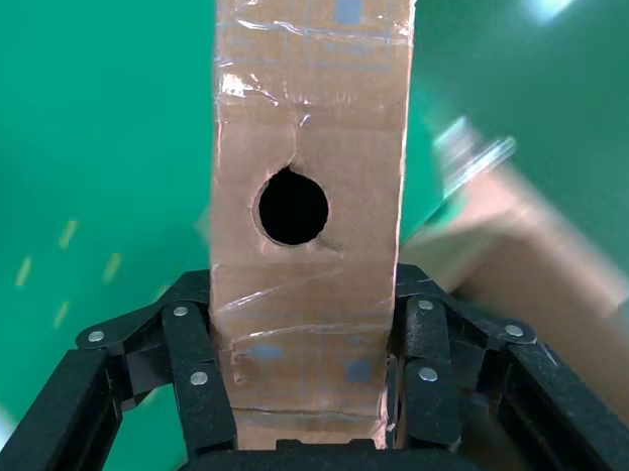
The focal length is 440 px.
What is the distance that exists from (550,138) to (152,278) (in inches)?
18.44

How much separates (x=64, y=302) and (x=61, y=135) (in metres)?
0.184

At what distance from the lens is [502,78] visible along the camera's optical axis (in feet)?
1.698

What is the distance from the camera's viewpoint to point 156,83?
478mm

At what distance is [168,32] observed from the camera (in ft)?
1.583

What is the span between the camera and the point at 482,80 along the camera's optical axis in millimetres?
515

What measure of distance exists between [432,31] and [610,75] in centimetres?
20.7

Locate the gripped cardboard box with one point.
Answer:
[307,145]

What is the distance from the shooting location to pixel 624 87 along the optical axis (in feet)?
1.740

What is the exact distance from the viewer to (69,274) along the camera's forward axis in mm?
451

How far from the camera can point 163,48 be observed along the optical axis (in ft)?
1.578

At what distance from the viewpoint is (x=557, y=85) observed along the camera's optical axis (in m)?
0.523

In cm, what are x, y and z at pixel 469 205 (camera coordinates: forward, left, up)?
(50.5, -17.0, 3.3)

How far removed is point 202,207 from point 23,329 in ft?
0.762

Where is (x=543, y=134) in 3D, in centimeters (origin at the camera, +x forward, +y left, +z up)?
(51.9, -25.5, 11.3)
